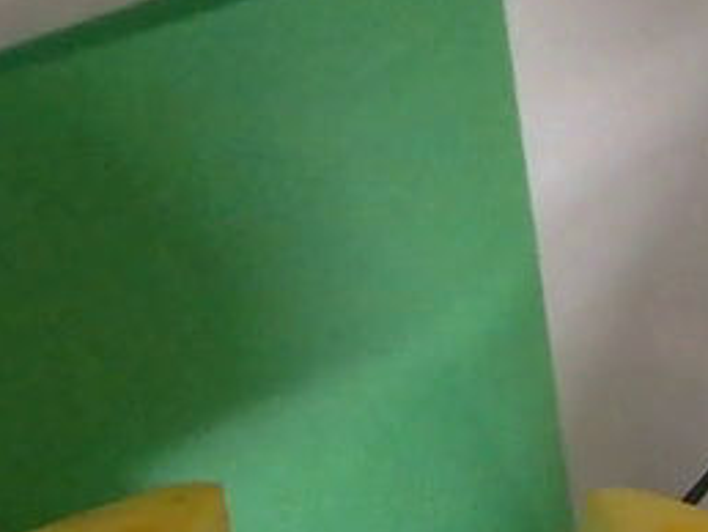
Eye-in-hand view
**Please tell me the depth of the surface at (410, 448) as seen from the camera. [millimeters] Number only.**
126

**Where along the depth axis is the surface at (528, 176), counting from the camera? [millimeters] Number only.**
133

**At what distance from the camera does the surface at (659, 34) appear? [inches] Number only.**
6.2

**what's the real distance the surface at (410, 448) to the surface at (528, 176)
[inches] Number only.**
1.4

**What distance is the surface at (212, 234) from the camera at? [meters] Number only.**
0.100

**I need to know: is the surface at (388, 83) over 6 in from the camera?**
no

